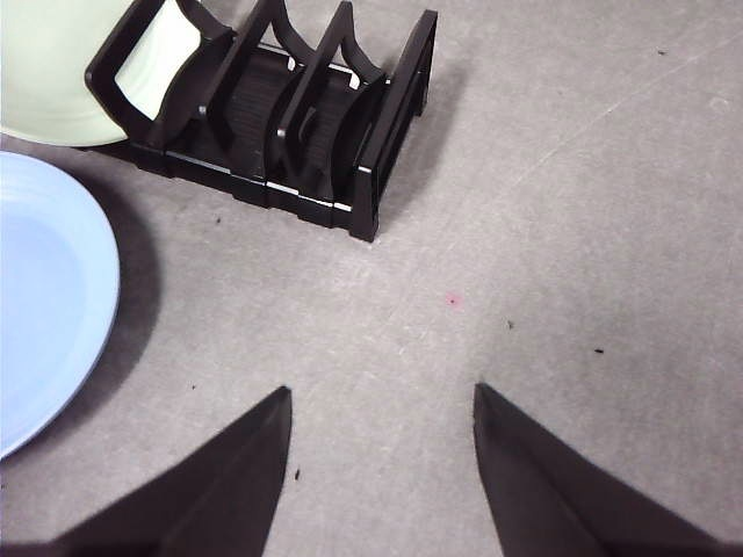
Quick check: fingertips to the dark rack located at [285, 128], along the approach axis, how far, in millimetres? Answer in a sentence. Counting only the direction the gripper points, the dark rack located at [285, 128] is ahead of the jaw tips by 176 mm.
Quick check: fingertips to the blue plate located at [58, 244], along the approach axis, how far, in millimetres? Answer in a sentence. Counting only the direction the gripper points, the blue plate located at [58, 244] is ahead of the jaw tips by 208 mm.
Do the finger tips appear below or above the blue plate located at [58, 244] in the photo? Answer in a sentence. In the photo, the finger tips are below the blue plate located at [58, 244].
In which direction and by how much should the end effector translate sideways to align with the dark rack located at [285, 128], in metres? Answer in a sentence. Lining my fingers up with the dark rack located at [285, 128] takes a sideways move of 0.050 m left.
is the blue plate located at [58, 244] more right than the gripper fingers No
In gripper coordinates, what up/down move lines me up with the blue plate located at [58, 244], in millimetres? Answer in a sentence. For the arm to point straight at the blue plate located at [58, 244], its up/down shift in the gripper frame is 27 mm down.
